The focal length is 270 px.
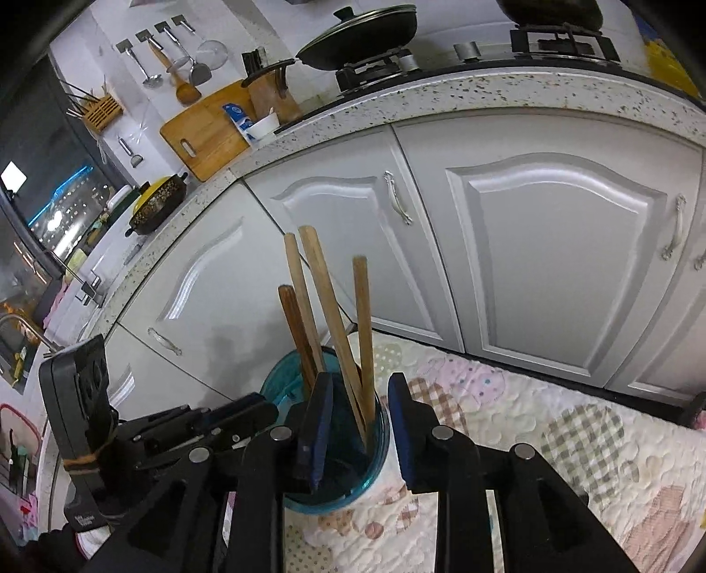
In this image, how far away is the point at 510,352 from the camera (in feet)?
2.050

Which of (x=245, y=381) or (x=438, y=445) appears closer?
(x=438, y=445)

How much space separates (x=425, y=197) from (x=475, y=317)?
32.5 cm

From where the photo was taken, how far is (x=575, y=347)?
0.458 metres

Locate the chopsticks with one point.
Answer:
(336,317)

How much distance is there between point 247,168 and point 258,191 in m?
0.095

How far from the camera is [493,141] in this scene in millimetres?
254

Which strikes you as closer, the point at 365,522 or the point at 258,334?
the point at 365,522

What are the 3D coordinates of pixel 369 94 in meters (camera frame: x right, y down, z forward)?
(0.021, -0.327, 0.310)

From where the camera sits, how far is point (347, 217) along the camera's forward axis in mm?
541

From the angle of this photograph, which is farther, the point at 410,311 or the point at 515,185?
the point at 410,311

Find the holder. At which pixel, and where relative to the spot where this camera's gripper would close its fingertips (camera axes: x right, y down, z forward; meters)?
(282, 383), offset (-0.064, 0.024, 0.093)

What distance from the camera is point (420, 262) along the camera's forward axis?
1.788 feet

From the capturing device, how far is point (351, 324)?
3.452 feet

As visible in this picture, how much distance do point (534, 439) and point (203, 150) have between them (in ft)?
3.563

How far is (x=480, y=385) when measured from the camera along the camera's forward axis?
10.36 inches

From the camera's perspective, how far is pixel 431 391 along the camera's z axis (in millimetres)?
288

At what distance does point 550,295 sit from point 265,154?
1.975 feet

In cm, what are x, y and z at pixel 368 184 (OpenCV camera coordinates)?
(2.2, -22.2, 43.1)
